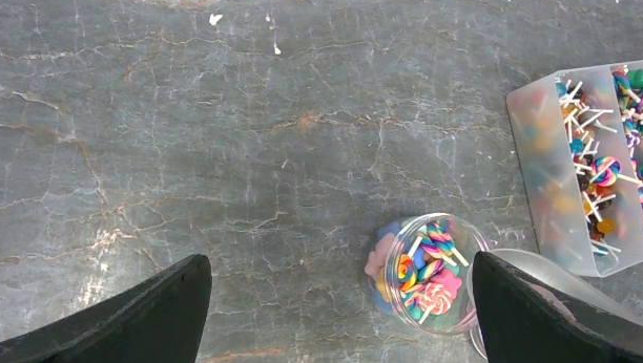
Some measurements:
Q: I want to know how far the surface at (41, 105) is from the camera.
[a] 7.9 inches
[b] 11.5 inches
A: [b] 11.5 inches
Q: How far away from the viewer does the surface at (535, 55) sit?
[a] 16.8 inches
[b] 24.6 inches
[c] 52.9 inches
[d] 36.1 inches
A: [a] 16.8 inches
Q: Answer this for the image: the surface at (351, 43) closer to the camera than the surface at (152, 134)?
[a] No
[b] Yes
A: [a] No
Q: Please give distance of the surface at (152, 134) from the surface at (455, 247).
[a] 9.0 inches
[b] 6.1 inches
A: [a] 9.0 inches
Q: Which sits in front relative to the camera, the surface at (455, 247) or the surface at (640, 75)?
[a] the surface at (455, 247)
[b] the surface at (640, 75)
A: [a] the surface at (455, 247)
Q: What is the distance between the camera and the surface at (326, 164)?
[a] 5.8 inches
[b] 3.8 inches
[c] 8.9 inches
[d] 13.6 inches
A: [d] 13.6 inches
